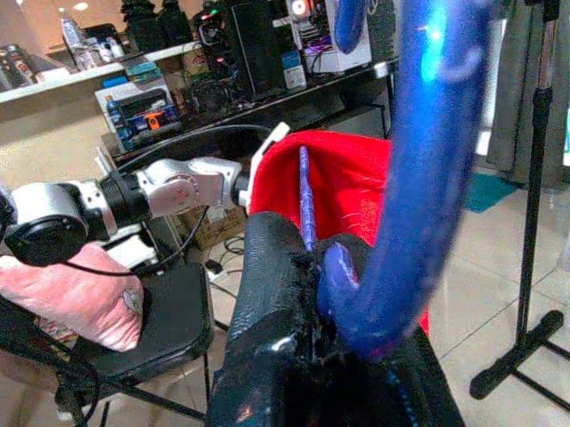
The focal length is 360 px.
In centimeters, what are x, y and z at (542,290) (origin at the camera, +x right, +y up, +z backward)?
(80.8, -25.4, -112.6)

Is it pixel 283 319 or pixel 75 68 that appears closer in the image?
pixel 283 319

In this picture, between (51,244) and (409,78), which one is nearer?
(409,78)

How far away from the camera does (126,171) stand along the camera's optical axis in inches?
18.58

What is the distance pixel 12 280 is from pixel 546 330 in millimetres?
1241

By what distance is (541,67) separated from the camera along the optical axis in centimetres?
69.5

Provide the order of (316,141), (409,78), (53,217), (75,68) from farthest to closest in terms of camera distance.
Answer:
(75,68) > (53,217) > (316,141) > (409,78)

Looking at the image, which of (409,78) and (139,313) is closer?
(409,78)

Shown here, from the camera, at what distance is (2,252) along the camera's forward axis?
334 millimetres

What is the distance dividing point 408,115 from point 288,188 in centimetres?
12.1

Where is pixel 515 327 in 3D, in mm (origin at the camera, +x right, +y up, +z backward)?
(661, -341, -1032)

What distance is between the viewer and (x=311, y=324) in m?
0.06

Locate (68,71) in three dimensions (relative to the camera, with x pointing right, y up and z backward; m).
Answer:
(-0.829, 0.527, -1.371)

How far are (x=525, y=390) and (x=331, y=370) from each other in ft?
3.58

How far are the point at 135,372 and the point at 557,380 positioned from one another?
1001 mm

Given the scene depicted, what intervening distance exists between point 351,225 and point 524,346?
40.25 inches

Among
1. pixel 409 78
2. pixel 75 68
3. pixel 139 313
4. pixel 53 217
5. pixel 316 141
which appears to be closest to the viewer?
pixel 409 78

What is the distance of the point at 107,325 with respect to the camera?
784 millimetres

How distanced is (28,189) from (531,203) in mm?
973

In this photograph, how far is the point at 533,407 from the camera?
85.3 cm

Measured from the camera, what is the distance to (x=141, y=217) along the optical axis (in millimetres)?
401

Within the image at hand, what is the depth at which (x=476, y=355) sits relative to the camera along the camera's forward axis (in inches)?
38.83

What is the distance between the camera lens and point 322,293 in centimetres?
6.4
